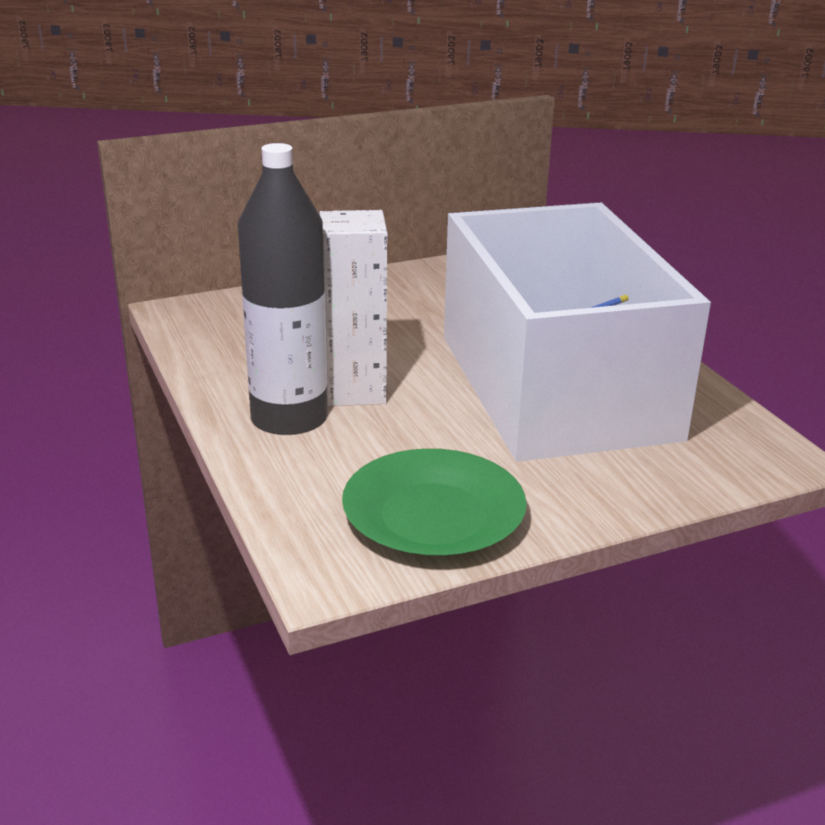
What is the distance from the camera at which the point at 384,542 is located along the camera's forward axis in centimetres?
103.7

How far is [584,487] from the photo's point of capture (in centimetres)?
115.6

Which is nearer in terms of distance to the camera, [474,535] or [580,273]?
[474,535]

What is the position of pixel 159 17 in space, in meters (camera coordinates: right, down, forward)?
(-0.984, -1.536, 4.334)

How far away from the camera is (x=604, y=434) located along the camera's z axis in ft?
3.957

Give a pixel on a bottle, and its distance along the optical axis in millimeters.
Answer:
(283, 300), 1152 millimeters

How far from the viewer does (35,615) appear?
1.898 m

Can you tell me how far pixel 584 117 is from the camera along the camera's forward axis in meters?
4.400

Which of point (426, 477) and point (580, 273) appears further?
point (580, 273)

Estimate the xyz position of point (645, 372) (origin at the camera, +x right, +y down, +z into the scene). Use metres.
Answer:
(0.246, -0.042, 1.177)

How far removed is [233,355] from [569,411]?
17.78 inches

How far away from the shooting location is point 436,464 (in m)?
1.165

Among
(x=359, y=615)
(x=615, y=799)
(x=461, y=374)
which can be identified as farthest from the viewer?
(x=615, y=799)

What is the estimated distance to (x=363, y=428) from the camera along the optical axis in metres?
1.250

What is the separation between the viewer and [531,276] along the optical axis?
1.418 m

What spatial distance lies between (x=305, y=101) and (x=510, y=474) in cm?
360.7

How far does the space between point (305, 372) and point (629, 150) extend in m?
3.259

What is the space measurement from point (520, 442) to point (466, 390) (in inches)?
6.41
